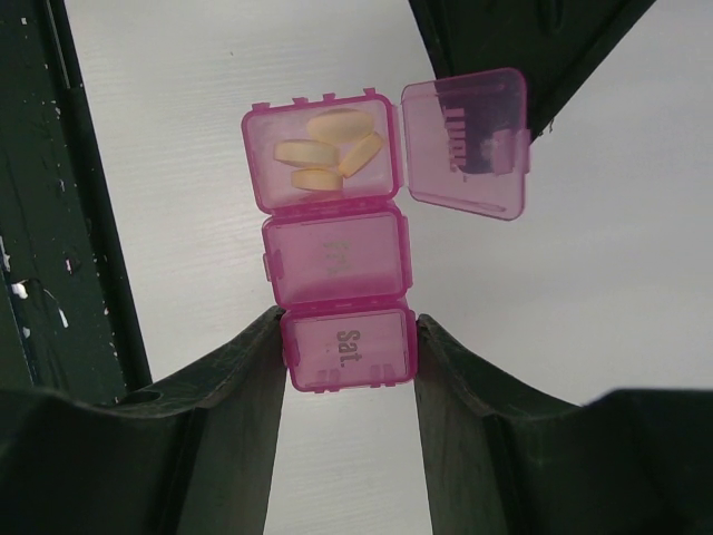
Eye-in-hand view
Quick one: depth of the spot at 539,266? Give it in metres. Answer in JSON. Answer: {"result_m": 0.319}
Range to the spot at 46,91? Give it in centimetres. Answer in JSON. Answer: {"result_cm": 28.4}
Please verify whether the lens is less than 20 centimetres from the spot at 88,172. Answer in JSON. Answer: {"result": false}
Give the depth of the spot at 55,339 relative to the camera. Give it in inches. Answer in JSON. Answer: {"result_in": 11.9}
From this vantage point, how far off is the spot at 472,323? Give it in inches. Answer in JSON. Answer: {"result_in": 12.7}
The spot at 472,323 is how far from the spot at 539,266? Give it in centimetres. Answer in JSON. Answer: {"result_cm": 6.4}
